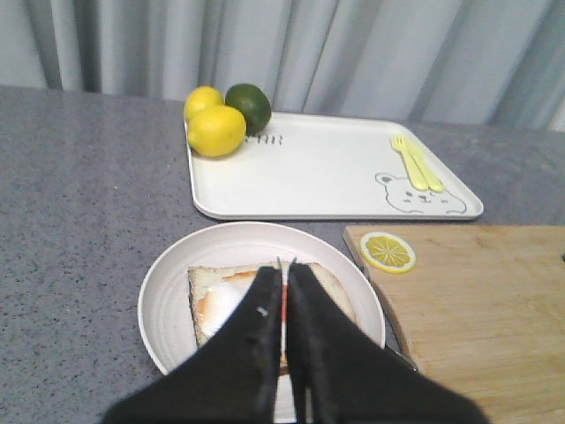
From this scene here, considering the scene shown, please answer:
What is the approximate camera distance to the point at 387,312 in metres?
0.393

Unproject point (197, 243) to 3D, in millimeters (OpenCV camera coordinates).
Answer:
(-80, 47, 402)

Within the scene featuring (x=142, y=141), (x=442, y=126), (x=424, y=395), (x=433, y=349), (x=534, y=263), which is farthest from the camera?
(x=442, y=126)

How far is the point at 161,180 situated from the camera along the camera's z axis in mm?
506

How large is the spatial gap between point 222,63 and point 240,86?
108 mm

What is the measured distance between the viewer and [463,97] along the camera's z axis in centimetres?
84.8

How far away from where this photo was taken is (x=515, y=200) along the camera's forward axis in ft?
2.033

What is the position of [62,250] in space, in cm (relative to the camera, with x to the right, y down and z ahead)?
(-19.9, 5.2, 39.2)

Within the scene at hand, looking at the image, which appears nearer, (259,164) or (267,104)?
(259,164)

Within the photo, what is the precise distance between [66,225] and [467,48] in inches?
28.28

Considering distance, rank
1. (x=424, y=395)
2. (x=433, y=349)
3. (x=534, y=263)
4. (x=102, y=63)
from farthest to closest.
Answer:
(x=102, y=63), (x=534, y=263), (x=433, y=349), (x=424, y=395)

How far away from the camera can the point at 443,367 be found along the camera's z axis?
34.6 centimetres

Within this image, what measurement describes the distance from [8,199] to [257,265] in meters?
0.260

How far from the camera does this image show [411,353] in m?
0.353

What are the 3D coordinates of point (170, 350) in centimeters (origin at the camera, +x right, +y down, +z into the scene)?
(-8.3, 11.7, 32.4)

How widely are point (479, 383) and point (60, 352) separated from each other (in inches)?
12.45

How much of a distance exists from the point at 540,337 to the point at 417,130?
0.450 meters

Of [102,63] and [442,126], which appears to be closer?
[102,63]

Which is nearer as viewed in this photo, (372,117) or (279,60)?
(279,60)

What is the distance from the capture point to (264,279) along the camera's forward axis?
0.110 meters

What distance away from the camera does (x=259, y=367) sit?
2.80 inches

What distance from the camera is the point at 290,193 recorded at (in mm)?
531

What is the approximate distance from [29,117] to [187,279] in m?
0.355
